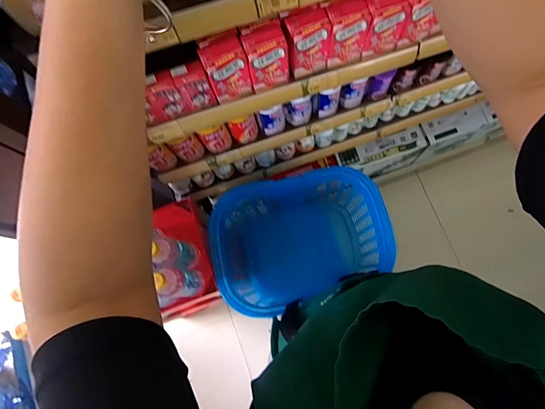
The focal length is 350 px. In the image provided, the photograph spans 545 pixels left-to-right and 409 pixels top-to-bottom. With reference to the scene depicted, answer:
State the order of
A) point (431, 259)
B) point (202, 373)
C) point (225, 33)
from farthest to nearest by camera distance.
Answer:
point (431, 259), point (202, 373), point (225, 33)

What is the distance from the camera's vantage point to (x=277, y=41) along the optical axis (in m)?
0.54

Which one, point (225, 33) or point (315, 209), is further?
point (315, 209)

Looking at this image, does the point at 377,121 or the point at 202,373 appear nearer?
the point at 377,121

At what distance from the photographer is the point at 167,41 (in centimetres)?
50.5

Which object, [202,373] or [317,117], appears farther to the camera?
[202,373]

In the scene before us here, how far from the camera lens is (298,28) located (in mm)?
536

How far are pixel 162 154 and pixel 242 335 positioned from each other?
958 mm

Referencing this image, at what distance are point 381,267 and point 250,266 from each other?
1.315ft

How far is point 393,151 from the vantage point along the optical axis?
1229mm

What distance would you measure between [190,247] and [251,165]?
30.9cm

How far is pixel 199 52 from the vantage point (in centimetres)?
54.8

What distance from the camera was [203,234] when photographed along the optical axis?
86.3 cm

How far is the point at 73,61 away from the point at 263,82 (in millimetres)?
448

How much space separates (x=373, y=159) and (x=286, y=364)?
1.04 m

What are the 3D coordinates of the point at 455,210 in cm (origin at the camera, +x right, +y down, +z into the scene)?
(78.4, 2.5, 142.0)

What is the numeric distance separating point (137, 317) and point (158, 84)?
0.41 metres

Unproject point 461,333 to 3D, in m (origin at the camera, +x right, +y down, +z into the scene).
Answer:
(0.120, 0.082, 0.210)

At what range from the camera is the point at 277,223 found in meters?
1.06

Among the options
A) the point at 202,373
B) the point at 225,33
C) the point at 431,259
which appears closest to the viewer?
the point at 225,33

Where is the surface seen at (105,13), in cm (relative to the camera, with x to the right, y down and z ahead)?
(-8.8, -10.1, 19.2)

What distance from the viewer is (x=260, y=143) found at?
84.1 centimetres

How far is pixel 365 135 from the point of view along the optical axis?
103.7cm
